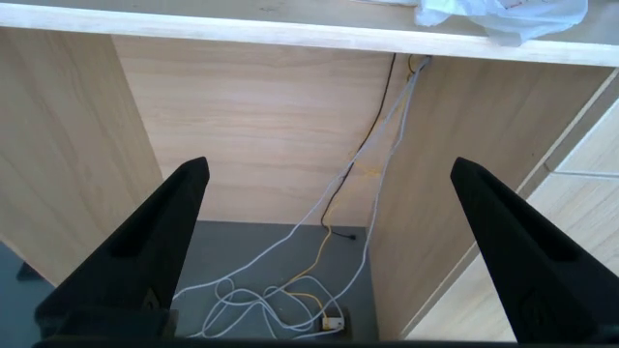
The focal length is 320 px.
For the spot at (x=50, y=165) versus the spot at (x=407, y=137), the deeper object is the spot at (x=407, y=137).
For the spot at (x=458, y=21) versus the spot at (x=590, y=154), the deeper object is the spot at (x=590, y=154).
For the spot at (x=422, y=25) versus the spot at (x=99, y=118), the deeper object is the spot at (x=99, y=118).
